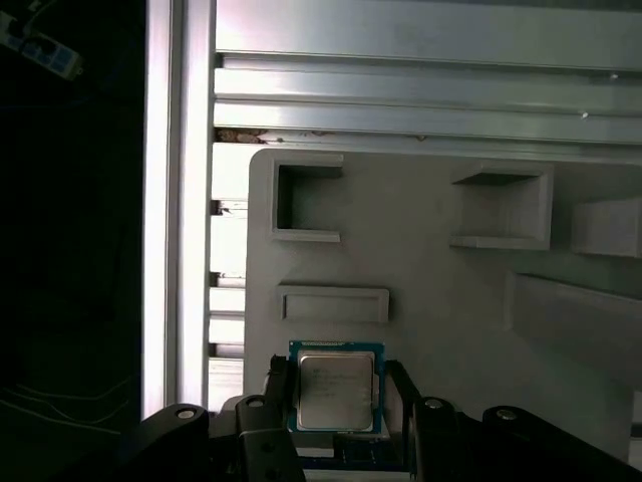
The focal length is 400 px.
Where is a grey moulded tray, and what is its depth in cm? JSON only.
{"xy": [507, 196], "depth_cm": 20.4}
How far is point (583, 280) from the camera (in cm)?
21.6
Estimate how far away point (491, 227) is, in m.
0.213
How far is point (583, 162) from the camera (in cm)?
21.3
